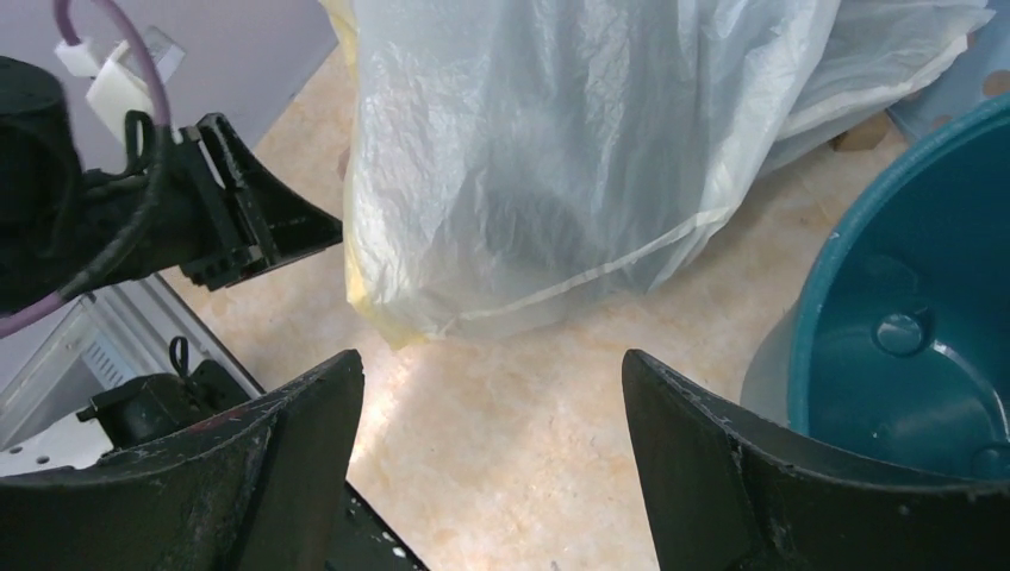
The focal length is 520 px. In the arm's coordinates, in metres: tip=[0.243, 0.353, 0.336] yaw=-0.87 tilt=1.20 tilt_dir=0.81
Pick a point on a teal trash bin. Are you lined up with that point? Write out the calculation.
Teal trash bin: at (878, 374)
Going straight down, the gripper lands at: (592, 423)
Offset right in the picture ≈ 0.223 m
Offset up in the picture ≈ 0.035 m
Picture right, in the arm's axes = (cos(yaw), sin(yaw)) = (cos(-0.87), sin(-0.87)) = (0.645, -0.764)
Picture up, in the arm's axes = (-sin(yaw), cos(yaw)) = (0.764, 0.645)
Move = offset right · picture right + offset up · picture up = 0.223 · (0.645, -0.764) + 0.035 · (0.764, 0.645) = (0.171, -0.148) m
Goal = tip + move = (0.243, 0.353) + (0.171, -0.148) = (0.414, 0.205) m
Distance to move = √(0.171² + (-0.148)²) = 0.226 m
Lined up (within 0.02 m)? 0.226 ≥ 0.02, so no
